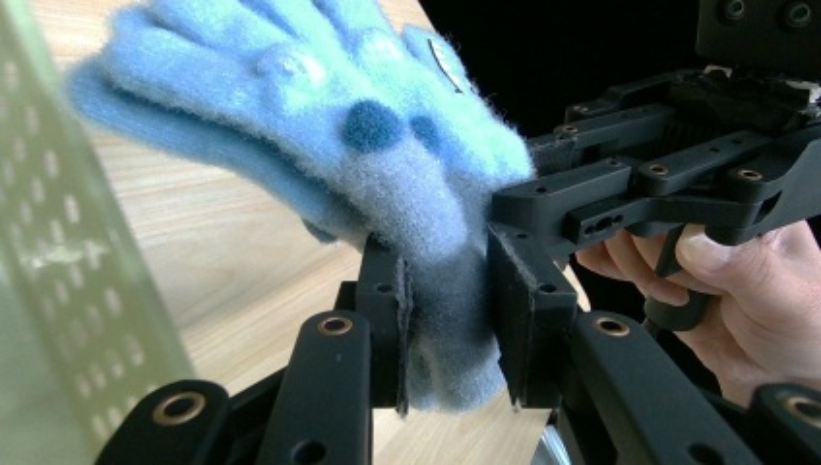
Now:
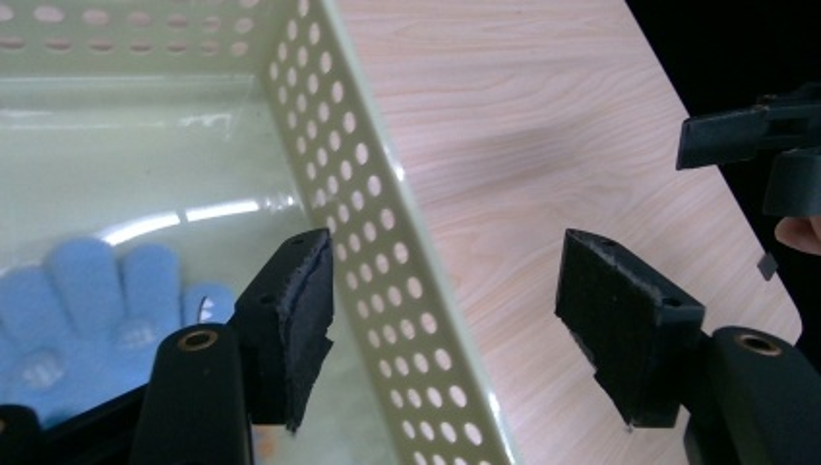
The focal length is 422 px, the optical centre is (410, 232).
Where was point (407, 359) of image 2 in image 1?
[102, 365]
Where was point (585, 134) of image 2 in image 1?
hidden
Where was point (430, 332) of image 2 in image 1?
[118, 316]
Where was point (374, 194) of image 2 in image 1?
[34, 133]
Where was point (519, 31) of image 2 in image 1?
hidden
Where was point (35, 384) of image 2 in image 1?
out of view
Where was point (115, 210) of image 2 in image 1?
out of view
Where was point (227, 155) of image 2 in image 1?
out of view
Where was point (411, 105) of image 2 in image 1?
hidden
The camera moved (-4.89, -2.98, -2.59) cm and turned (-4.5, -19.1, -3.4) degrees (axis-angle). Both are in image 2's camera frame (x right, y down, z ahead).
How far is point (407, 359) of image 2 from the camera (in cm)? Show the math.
In image 1: (102, 365)
Lens distortion: small
Without the rotation = (102, 365) rotated by (4.5, 19.1, 3.4) degrees = (279, 300)
Parallax in x = 279 - 407 = -128 px
Pixels from centre = 279 - 410 = -131 px
Depth = (focal length * move right - pixels from centre * move ahead) / parallax = (422 * (-4.89) - (-131) * (-2.59)) / (-128) = (-2063.58 - 339.29) / (-128) = -2402.87 / (-128) = 18.8 cm
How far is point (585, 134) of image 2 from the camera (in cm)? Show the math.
In image 1: hidden, so can't triangulate
Depth ~ 39.8 cm
